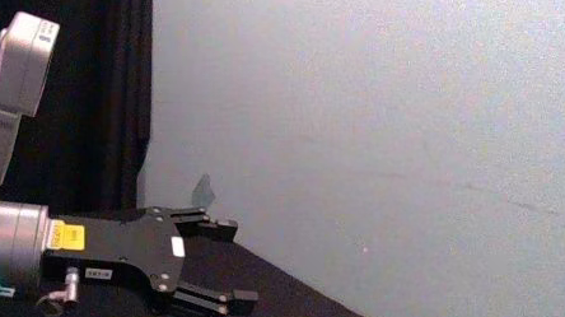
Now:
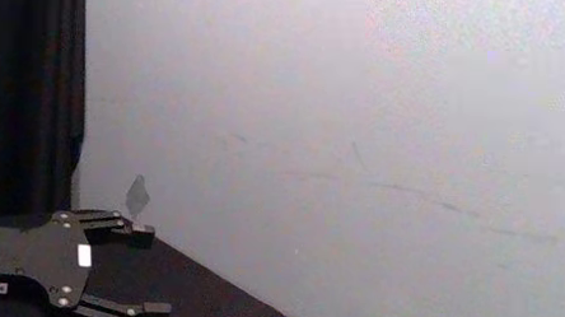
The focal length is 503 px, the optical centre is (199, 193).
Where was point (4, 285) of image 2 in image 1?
[109, 272]
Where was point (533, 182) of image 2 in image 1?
out of view
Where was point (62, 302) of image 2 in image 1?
[162, 287]
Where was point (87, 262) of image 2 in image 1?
[180, 253]
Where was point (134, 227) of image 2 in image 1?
[218, 221]
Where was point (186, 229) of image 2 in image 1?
[251, 227]
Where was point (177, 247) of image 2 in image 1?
[242, 244]
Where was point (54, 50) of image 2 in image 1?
[122, 55]
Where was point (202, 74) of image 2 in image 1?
[270, 77]
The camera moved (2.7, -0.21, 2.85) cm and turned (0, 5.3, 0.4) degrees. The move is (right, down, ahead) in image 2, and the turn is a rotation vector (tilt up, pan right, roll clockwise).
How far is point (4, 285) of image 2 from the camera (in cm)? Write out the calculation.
Match in image 1: (109, 272)
Lens distortion: small
With the camera's turn undone = (109, 272) rotated by (0, -5.3, -0.4) degrees = (61, 274)
Disparity in x = 61 - 4 = 57 px
Pixels from centre = 61 - 199 = -138 px
Depth = (focal length * move right - pixels from centre * move ahead) / disparity = (503 * 2.7 - (-138) * 2.85) / 57 = (1358.1 - (-393.3)) / 57 = 1751.4 / 57 = 30.7 cm
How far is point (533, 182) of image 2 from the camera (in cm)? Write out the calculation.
Match in image 1: out of view, so can't triangulate
Depth: about 37.4 cm
